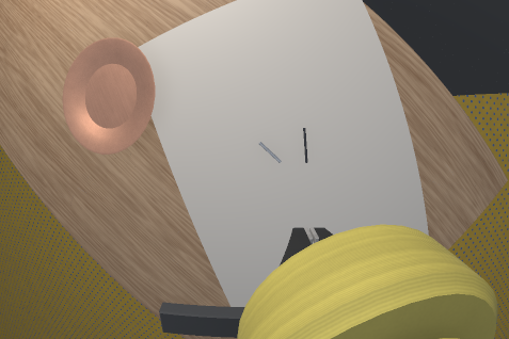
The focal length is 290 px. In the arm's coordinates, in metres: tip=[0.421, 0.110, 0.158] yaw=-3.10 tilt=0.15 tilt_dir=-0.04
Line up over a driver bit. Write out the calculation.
Driver bit: at (305, 145)
Going straight down, the gripper lands at: (298, 160)
Error right in the image ≈ 0.009 m
Error up in the image ≈ 0.023 m
Image right, in the arm's axes = (cos(yaw), sin(yaw)) = (cos(-3.10), sin(-3.10)) = (-0.999, -0.042)
Image up, in the arm's axes = (-sin(yaw), cos(yaw)) = (0.042, -0.999)
Move = error right · image right + error up · image up = 0.009 · (-0.999, -0.042) + 0.023 · (0.042, -0.999) = (-0.008, -0.023) m
Target = tip + move = (0.421, 0.110) + (-0.008, -0.023) = (0.413, 0.087) m
Distance to move = √((-0.008)² + (-0.023)²) = 0.024 m
Already lined up (within 0.02 m)? 0.024 ≥ 0.02, so no
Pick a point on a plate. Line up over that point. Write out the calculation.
Plate: at (109, 95)
Going straight down, the gripper lands at: (298, 160)
Error right in the image ≈ -0.301 m
Error up in the image ≈ 0.099 m
Image right, in the arm's axes = (cos(yaw), sin(yaw)) = (cos(-3.10), sin(-3.10)) = (-0.999, -0.042)
Image up, in the arm's axes = (-sin(yaw), cos(yaw)) = (0.042, -0.999)
Move = error right · image right + error up · image up = -0.301 · (-0.999, -0.042) + 0.099 · (0.042, -0.999) = (0.305, -0.086) m
Target = tip + move = (0.421, 0.110) + (0.305, -0.086) = (0.726, 0.024) m
Distance to move = √(0.305² + (-0.086)²) = 0.317 m
Already lined up (within 0.02 m)? 0.317 ≥ 0.02, so no
